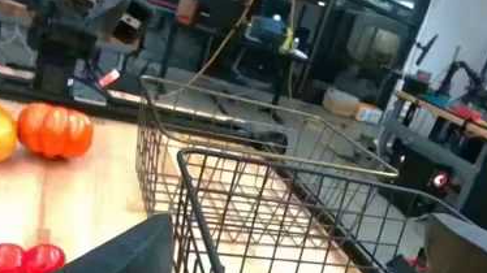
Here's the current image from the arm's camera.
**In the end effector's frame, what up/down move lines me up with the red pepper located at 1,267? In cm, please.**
down: 7.6

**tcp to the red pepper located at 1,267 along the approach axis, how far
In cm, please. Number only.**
9.7

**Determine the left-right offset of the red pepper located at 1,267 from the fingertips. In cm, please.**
left: 15.5

